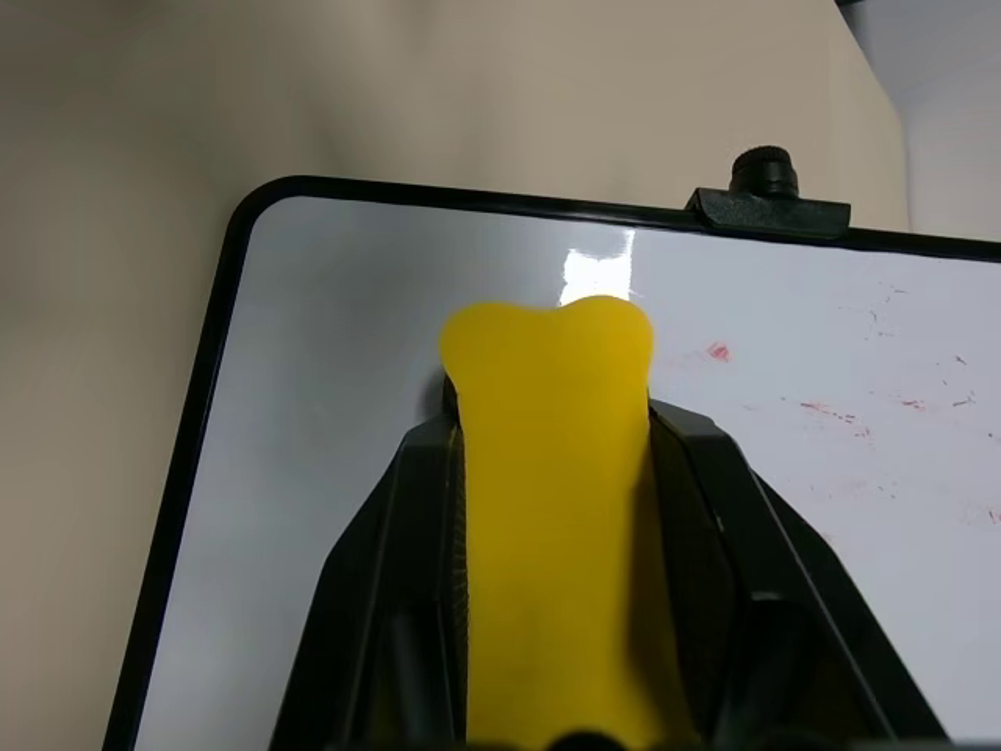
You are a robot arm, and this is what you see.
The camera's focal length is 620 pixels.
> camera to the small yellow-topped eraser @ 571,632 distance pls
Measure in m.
roughly 0.082 meters
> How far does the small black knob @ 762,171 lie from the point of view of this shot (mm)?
roughly 120 millimeters
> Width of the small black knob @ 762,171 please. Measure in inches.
roughly 0.5 inches
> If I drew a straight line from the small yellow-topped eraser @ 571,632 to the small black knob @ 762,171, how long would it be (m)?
roughly 0.094 meters
